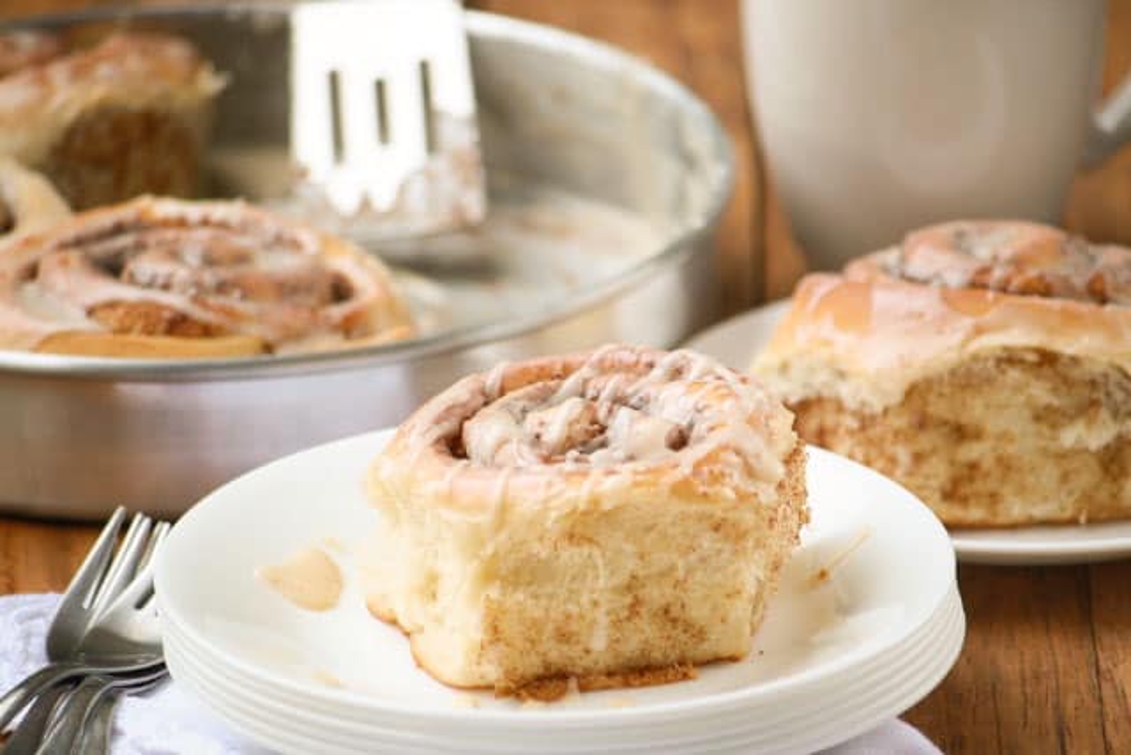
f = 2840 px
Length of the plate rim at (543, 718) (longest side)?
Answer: Roughly 0.144m.
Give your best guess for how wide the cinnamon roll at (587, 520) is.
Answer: It's about 0.091m across.
